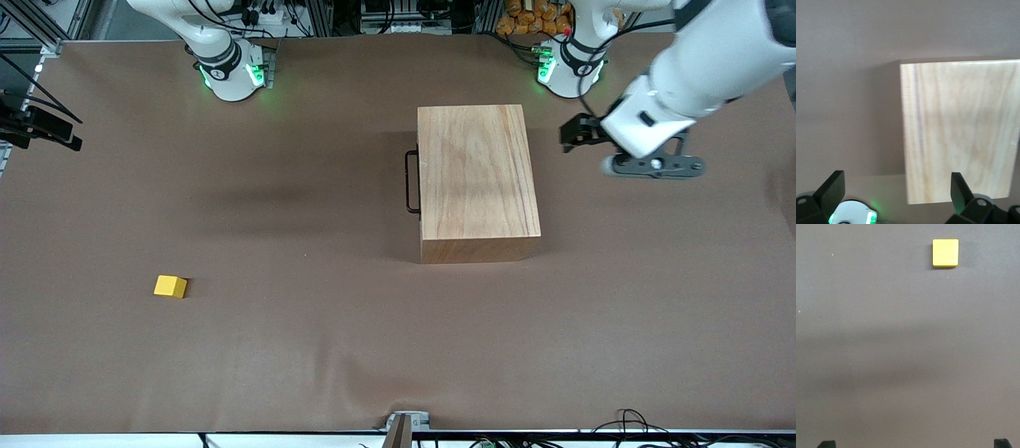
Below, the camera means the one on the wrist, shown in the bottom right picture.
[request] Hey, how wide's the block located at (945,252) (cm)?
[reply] 5.2 centimetres
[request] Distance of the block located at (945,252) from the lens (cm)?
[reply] 53.1 centimetres
